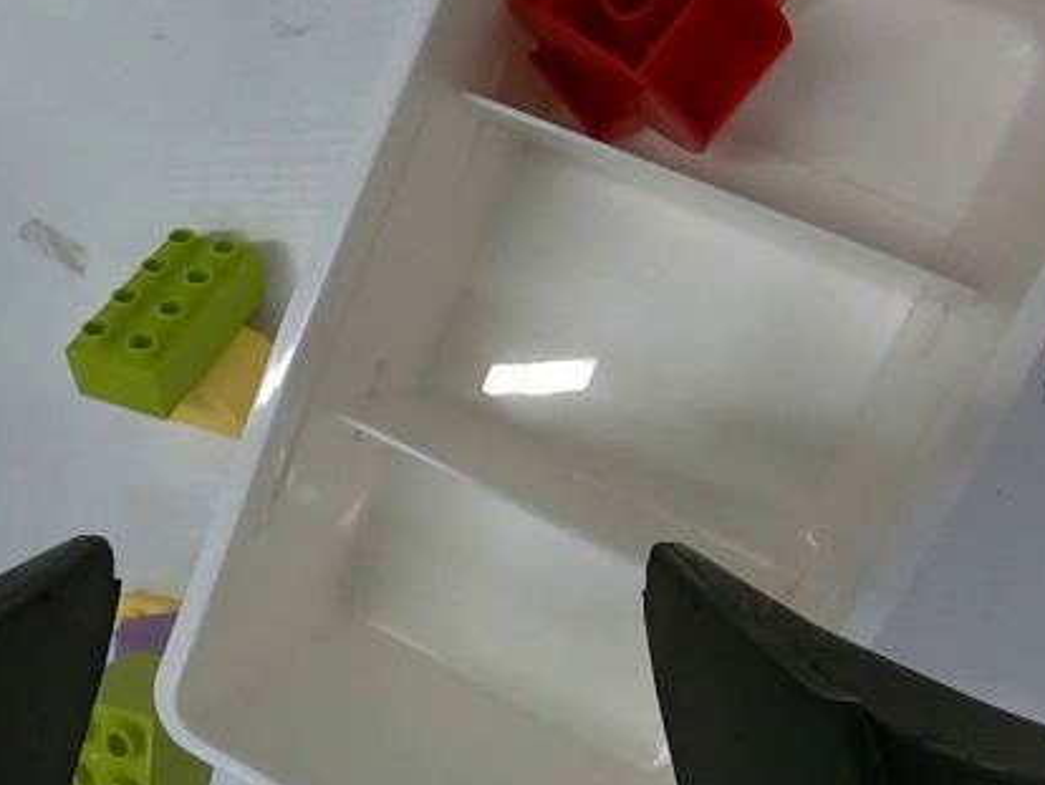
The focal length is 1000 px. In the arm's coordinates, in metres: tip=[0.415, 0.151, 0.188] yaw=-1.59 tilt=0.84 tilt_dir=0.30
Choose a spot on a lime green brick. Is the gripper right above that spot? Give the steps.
Lime green brick: pixel (165, 329)
Spot straight below the gripper: (557, 467)
Gap right in the image ≈ -0.114 m
Gap up in the image ≈ 0.039 m
Image right, in the arm's axes = (cos(yaw), sin(yaw)) = (cos(-1.59), sin(-1.59)) = (-0.019, -1.000)
Image up, in the arm's axes = (-sin(yaw), cos(yaw)) = (1.000, -0.019)
Move = gap right * image right + gap up * image up = -0.114 * (-0.019, -1.000) + 0.039 * (1.000, -0.019) = (0.041, 0.113) m
New position = tip + move = (0.415, 0.151) + (0.041, 0.113) = (0.456, 0.264) m
Length of the move = sqrt(0.041^2 + 0.113^2) = 0.120 m
Lined up (within 0.02 m)? 0.120 >= 0.02, so no
